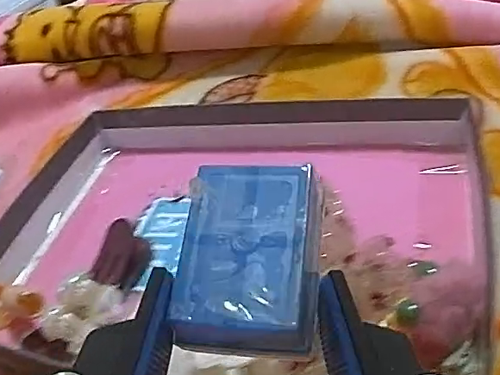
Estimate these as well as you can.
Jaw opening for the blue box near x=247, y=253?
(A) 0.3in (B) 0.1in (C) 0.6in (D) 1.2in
D
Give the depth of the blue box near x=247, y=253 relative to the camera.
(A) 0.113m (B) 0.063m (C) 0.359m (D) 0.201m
A
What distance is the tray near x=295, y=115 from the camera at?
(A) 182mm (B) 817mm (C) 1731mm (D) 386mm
D
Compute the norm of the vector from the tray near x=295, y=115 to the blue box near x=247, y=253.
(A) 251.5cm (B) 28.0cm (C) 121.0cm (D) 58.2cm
B
